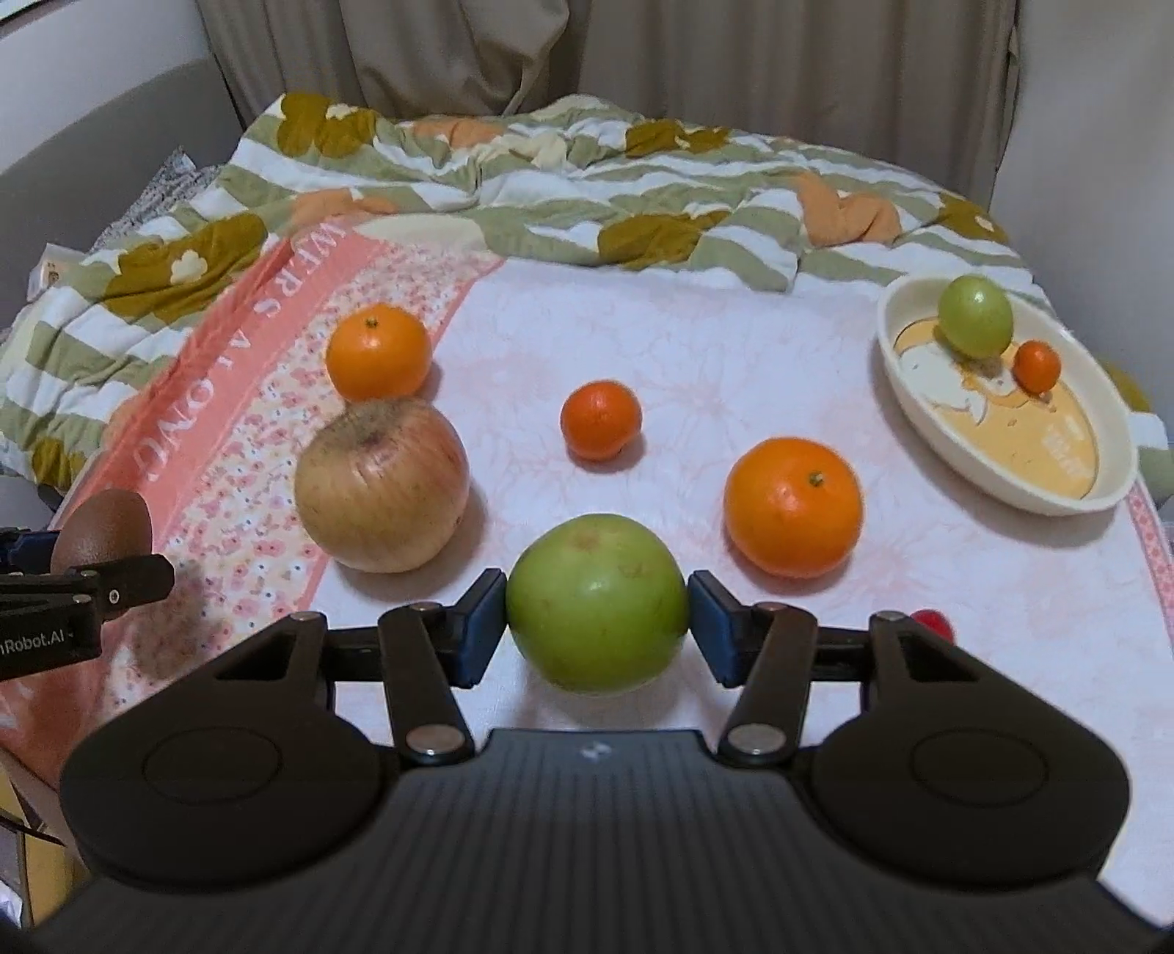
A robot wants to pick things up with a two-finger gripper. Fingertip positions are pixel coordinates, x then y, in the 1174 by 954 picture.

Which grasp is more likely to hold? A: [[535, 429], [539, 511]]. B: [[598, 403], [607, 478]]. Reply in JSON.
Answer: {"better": "B", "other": "misses"}

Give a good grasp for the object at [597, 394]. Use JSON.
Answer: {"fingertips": [[550, 409], [657, 467]]}

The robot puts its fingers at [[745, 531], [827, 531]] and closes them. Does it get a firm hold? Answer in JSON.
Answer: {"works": false, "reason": "too_narrow"}

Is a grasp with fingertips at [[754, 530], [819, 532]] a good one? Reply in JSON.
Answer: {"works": false, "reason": "too_narrow"}

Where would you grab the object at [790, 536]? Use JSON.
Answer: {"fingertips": [[701, 484], [869, 567]]}

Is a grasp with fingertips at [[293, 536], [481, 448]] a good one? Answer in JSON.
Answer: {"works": true}

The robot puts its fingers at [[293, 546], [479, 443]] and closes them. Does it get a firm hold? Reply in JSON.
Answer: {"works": true}

